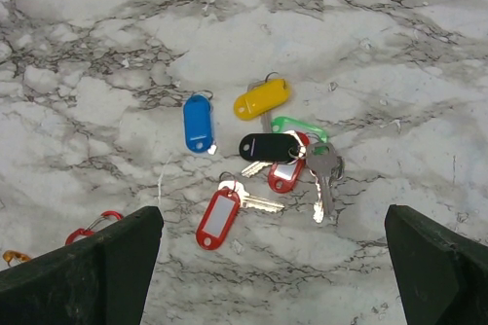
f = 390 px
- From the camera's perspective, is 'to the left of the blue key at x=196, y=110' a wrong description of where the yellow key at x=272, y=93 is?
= yes
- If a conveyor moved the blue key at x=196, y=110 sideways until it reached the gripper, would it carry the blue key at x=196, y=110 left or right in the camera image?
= right
